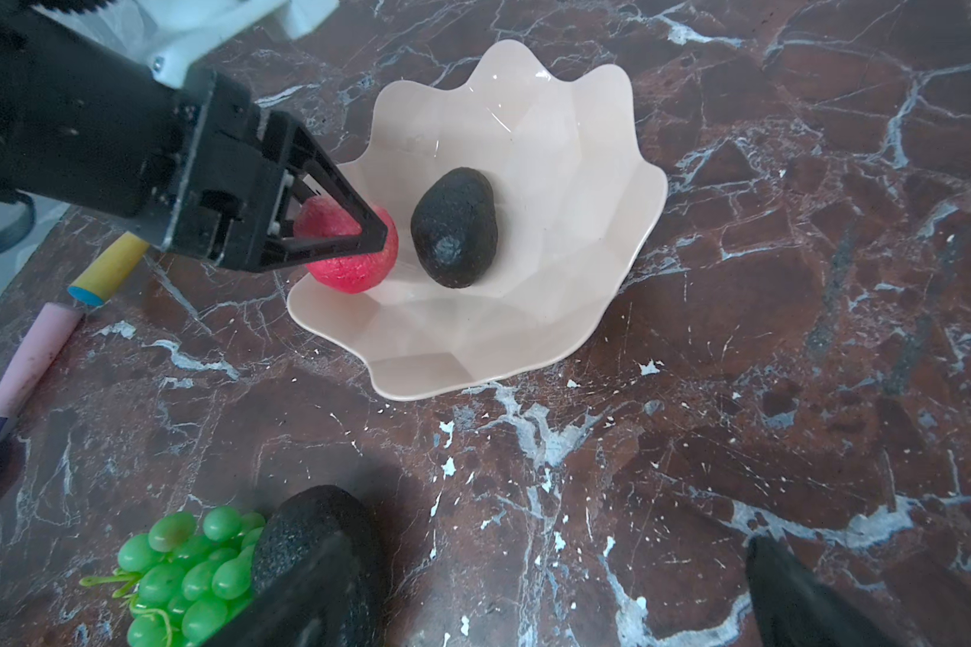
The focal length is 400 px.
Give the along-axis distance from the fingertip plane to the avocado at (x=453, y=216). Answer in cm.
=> 20.2cm ahead.
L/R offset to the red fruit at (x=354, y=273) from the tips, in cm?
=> 10.8cm to the left, more or less.
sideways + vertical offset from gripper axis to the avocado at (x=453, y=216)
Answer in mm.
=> Shift 56mm to the left and 29mm up.
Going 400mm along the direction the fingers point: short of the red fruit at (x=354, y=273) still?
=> No.
